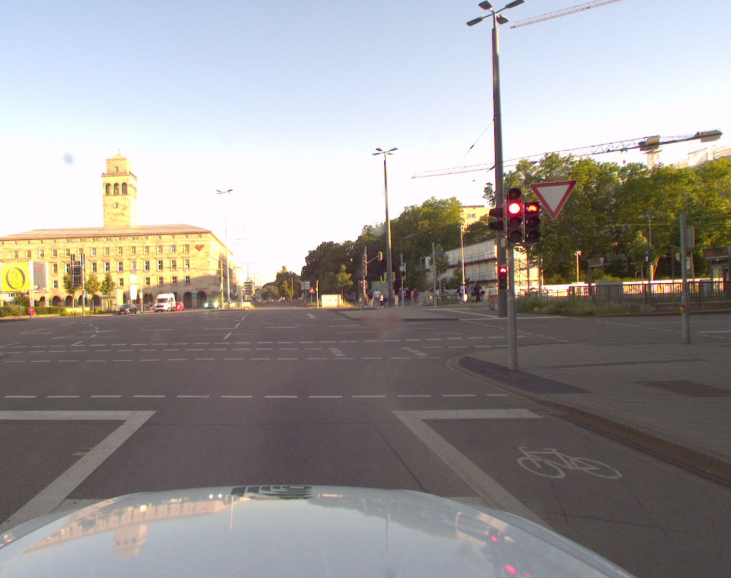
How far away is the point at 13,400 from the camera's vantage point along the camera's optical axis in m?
6.62

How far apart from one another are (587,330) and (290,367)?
12.9 m

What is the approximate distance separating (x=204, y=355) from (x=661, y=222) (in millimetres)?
76034

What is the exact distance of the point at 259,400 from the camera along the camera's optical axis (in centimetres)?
716

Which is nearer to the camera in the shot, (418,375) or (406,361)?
(418,375)

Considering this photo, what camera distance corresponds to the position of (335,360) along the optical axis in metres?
11.9

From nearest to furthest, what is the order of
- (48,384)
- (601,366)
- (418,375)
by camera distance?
1. (48,384)
2. (418,375)
3. (601,366)

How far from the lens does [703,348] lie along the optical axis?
45.3ft

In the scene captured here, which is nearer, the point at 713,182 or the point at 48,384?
the point at 48,384

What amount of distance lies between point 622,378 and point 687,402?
6.33 ft

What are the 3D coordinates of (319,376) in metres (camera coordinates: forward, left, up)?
(9.60, 0.97, -1.69)

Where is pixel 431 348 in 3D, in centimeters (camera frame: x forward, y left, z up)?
(1478, -172, -168)

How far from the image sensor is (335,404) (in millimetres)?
7260

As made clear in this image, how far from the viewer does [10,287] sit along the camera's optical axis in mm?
65798

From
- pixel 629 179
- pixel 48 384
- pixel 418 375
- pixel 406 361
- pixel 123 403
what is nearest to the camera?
pixel 123 403

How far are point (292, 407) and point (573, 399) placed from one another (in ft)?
12.7

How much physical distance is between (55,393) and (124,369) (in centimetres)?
272

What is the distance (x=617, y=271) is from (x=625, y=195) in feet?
43.2

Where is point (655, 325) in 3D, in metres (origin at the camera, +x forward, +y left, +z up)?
(21.19, -10.45, -1.38)

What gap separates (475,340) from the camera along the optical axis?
16558mm

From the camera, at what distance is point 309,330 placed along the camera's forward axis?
20563mm

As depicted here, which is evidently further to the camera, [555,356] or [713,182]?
[713,182]

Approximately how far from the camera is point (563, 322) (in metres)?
22.4
